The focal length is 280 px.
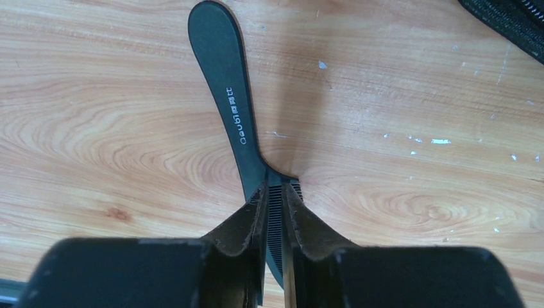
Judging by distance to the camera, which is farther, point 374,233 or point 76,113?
point 374,233

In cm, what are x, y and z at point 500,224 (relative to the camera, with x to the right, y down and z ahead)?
(13.2, 4.0, 16.2)

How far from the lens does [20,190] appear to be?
0.180 metres

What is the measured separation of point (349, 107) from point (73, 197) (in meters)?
0.181

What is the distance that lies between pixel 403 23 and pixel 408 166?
0.232ft

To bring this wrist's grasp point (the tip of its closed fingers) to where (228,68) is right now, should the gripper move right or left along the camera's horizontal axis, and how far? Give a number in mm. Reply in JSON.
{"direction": "left", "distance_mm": 20}

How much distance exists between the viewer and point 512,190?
14.7cm

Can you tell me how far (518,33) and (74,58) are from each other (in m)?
0.180

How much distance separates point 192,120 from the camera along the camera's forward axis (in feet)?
0.458

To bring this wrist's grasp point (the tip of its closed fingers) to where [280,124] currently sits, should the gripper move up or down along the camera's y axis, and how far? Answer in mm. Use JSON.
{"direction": "up", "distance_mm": 33}

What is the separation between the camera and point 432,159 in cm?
14.0

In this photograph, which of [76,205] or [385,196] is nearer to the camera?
[385,196]

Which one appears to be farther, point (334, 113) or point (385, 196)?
point (385, 196)

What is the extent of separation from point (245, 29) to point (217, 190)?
3.62 inches

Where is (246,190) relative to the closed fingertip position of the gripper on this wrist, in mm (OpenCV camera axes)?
(-16, 3, 12)

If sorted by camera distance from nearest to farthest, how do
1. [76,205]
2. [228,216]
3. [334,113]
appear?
[228,216] → [334,113] → [76,205]

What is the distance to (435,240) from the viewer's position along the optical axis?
0.174m

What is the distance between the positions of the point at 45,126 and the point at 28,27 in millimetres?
52

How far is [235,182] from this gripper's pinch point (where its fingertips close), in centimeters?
2.5

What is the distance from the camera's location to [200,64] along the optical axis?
12.2 centimetres

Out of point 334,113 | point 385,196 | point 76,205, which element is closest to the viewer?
point 334,113

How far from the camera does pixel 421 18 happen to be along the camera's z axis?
0.346ft

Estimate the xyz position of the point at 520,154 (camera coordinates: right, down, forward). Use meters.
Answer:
(0.120, -0.001, 0.135)

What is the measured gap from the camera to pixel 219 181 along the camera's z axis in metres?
0.161

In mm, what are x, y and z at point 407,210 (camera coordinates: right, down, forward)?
(76, 31, 161)

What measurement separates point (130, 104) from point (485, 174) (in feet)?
0.607

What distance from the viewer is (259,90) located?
0.418ft
